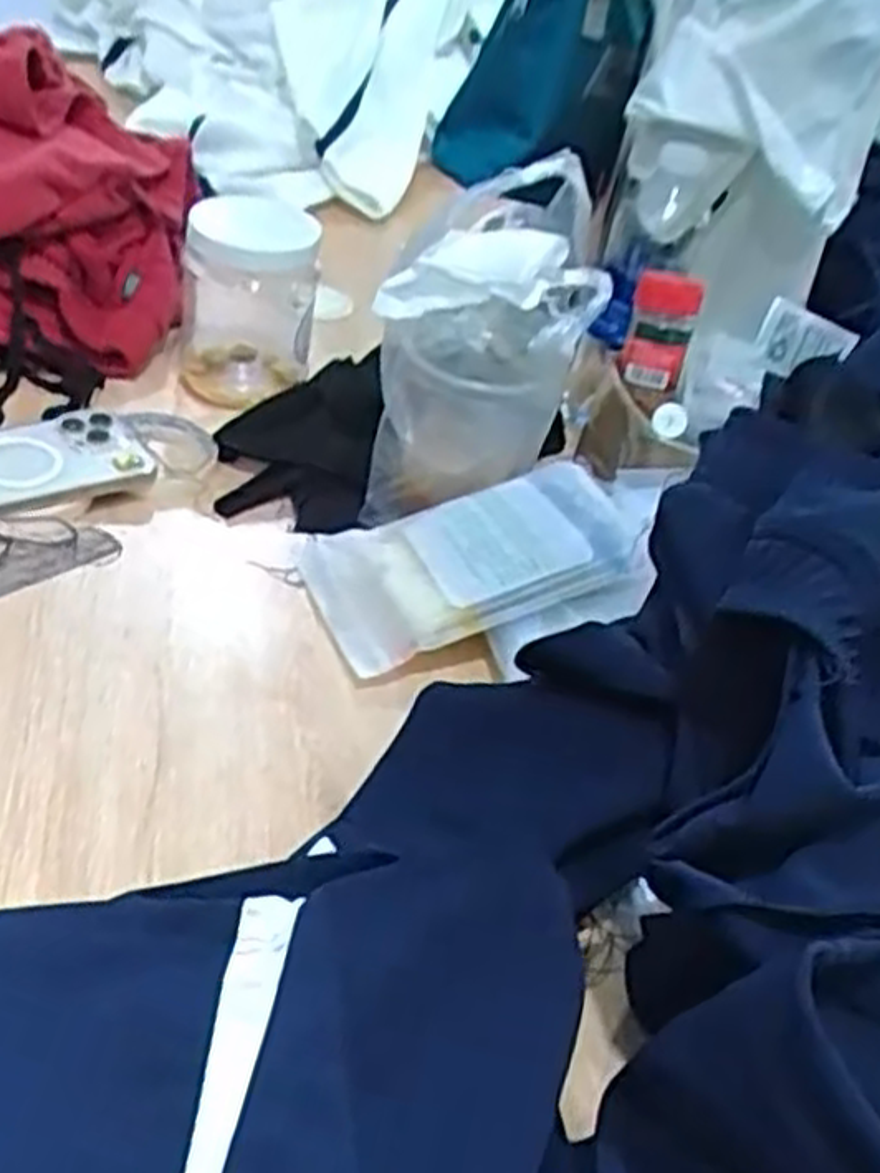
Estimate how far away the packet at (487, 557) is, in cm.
61.5
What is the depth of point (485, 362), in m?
0.611
